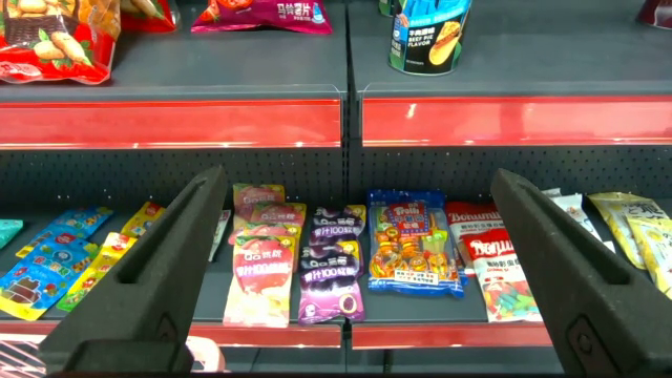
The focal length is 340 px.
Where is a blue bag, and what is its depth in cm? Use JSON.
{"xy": [411, 243], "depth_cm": 63.9}
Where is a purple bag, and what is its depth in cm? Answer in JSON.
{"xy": [332, 278], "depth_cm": 60.4}
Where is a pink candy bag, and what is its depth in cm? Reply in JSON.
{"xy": [260, 278], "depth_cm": 59.7}
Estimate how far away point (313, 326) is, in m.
0.563
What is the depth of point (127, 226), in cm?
72.3
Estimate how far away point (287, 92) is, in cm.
27.9
